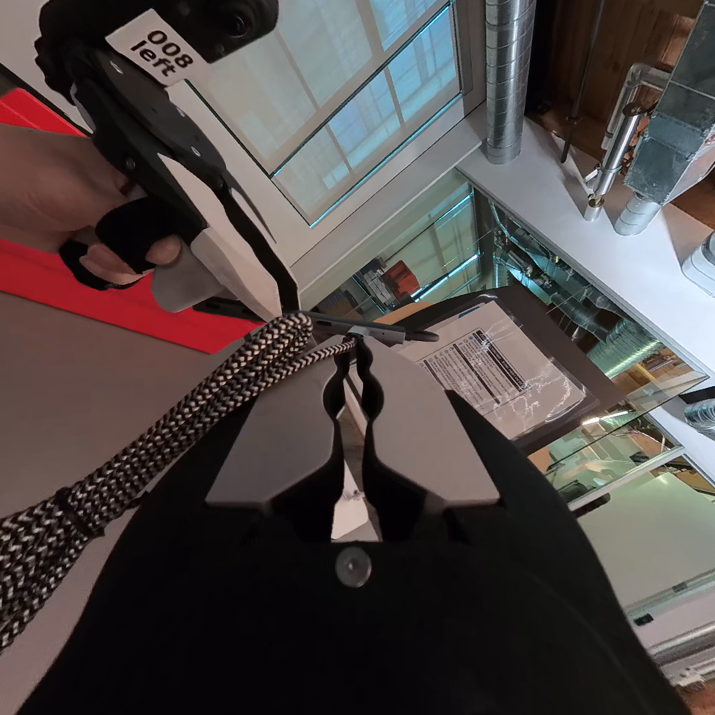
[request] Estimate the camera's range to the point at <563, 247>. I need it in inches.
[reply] The point at <563, 247> sits about 101.9 in away.
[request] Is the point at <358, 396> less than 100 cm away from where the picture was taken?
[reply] Yes.
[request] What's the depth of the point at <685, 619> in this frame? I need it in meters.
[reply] Roughly 2.630 m from the viewpoint.
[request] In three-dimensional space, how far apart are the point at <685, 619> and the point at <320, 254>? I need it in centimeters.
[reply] About 492.7 cm.
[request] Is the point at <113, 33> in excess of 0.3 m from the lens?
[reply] No.
